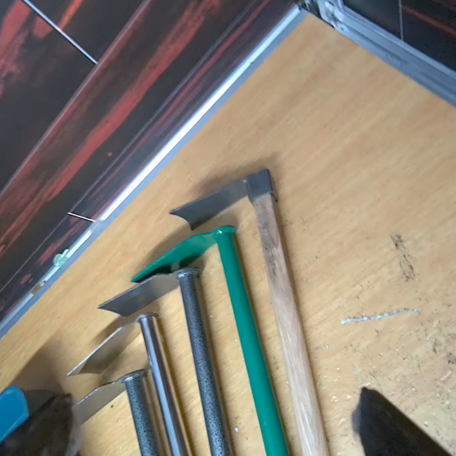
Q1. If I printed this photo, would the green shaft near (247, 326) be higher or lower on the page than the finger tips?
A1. higher

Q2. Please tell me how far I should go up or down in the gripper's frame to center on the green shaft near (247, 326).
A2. down by 5.3 in

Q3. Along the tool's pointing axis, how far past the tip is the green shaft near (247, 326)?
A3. 7.3 in

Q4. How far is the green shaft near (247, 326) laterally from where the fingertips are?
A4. right by 1.7 in

